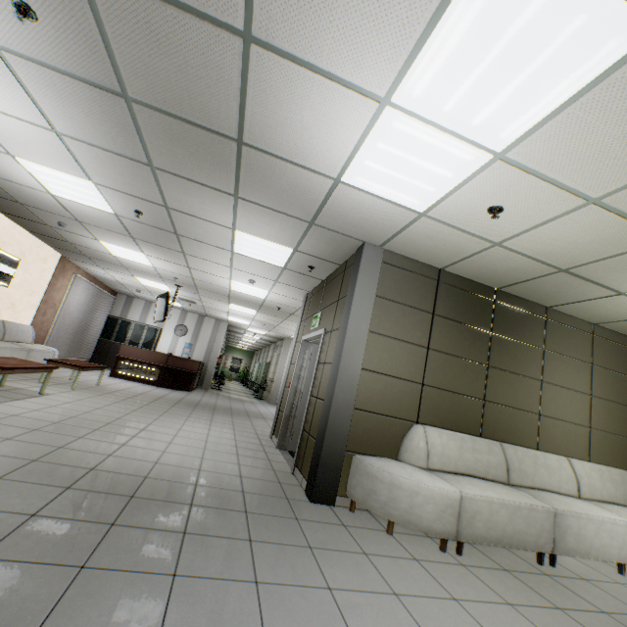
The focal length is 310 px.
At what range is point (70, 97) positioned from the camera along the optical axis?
290cm

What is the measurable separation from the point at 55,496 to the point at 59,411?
3.10 meters

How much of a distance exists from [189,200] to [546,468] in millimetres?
6078

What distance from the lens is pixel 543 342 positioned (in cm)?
488

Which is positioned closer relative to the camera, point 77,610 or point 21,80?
point 77,610

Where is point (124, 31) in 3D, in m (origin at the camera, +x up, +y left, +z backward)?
(1.95, 1.30, -2.17)

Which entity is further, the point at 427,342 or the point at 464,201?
the point at 427,342

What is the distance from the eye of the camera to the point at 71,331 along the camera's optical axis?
10844mm

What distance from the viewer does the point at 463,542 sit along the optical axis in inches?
123

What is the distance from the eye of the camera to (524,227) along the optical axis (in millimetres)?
3223

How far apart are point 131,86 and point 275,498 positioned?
4.16 meters

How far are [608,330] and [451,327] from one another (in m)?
3.16

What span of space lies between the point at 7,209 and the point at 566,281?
997 centimetres

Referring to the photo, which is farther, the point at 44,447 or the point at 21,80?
the point at 44,447

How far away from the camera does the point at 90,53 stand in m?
2.40

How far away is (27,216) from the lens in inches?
257

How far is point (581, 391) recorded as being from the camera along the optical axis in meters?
4.93

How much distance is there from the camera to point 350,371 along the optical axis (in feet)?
12.9

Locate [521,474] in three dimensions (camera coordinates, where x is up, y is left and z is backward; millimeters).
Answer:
(-2102, -2716, -4090)

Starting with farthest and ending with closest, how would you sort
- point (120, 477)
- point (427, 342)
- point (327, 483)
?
point (427, 342) > point (327, 483) > point (120, 477)

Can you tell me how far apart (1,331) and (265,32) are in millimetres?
9195

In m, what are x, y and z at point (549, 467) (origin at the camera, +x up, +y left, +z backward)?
(-2.11, -3.22, -4.29)

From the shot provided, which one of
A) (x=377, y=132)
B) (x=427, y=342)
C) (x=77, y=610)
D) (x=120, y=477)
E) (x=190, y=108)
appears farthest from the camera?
(x=427, y=342)
